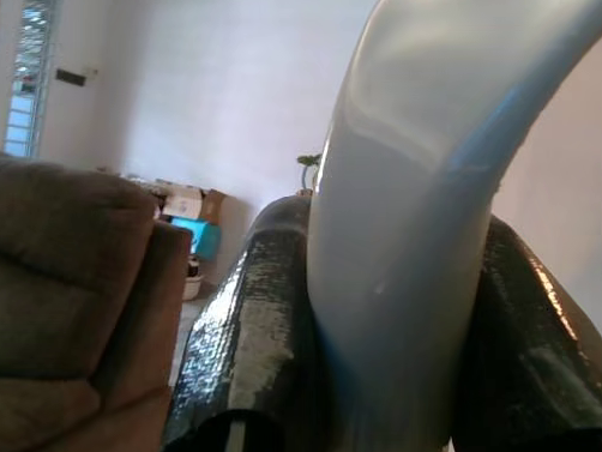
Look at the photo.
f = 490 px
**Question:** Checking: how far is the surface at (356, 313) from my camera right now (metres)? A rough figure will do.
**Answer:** approximately 0.06 metres

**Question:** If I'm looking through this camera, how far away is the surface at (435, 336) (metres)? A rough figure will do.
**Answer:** approximately 0.06 metres

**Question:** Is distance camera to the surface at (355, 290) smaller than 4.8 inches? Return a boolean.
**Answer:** true

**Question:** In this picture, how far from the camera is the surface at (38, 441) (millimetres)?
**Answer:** approximately 837 millimetres

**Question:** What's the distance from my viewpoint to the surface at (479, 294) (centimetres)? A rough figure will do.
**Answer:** approximately 6 centimetres

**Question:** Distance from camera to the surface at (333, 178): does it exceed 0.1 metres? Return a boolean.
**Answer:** false

